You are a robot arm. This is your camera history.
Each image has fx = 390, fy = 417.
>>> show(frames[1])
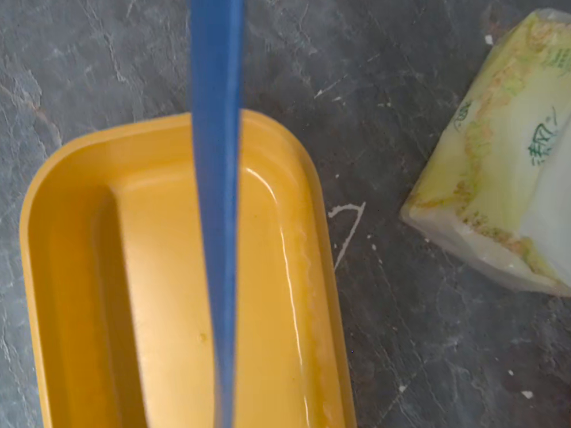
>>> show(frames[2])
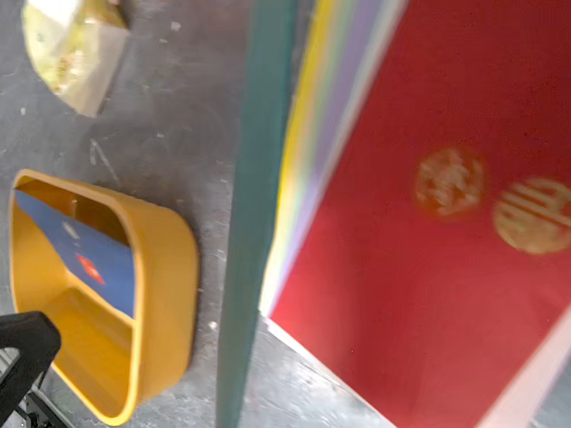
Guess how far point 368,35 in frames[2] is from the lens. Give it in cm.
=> 22.5
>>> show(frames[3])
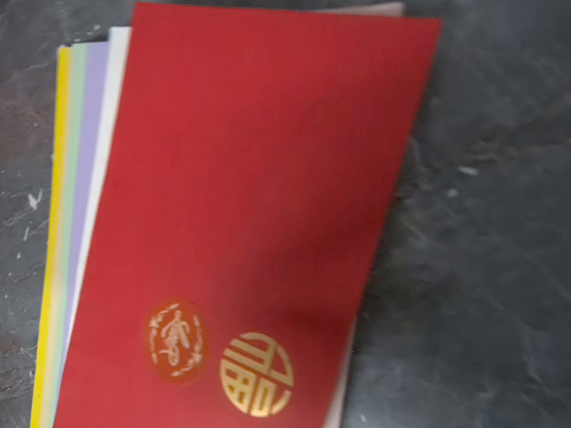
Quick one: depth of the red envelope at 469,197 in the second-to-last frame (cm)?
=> 19.5
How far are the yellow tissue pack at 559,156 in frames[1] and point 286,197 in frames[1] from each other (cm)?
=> 14.6
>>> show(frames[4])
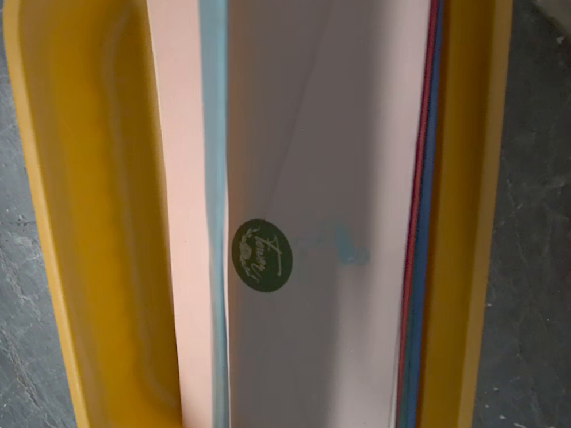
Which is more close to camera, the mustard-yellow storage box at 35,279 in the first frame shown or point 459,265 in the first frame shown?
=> mustard-yellow storage box at 35,279 in the first frame shown
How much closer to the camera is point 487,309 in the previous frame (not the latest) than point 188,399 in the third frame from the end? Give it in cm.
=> 19.7
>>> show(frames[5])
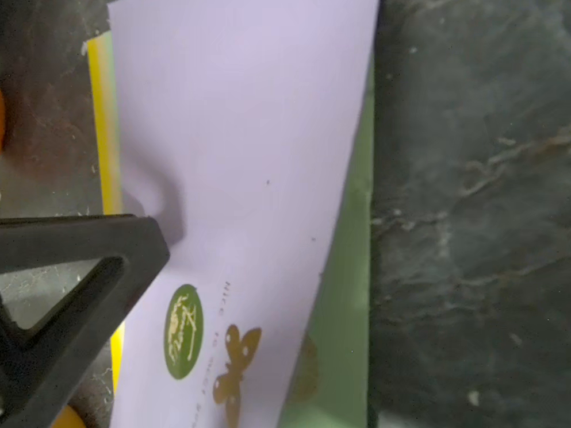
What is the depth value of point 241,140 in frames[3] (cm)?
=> 13.6
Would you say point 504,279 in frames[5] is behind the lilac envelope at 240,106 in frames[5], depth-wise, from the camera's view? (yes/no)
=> no
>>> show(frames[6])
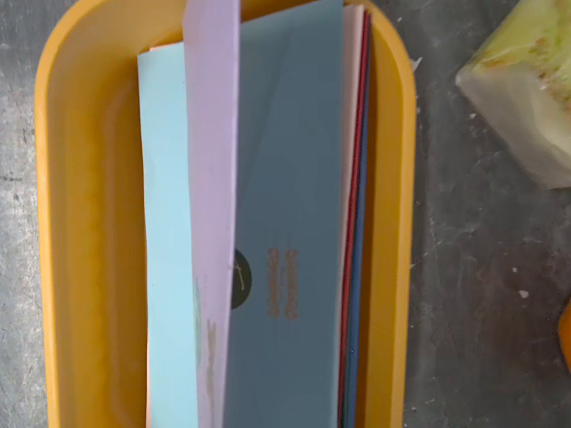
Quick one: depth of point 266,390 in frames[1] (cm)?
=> 25.4
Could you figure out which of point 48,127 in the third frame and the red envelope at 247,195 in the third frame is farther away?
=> point 48,127 in the third frame
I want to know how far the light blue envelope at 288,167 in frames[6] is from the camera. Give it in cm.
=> 16.9
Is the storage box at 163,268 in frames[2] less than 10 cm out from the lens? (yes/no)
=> no
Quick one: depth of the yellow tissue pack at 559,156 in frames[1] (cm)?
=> 23.2
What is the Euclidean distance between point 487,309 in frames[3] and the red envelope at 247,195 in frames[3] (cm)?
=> 7.9
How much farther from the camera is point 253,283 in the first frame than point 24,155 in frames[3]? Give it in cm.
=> 6.2
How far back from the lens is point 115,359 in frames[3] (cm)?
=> 14.6
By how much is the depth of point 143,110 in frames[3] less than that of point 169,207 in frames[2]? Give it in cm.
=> 17.8
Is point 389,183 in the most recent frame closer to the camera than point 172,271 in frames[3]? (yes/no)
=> no
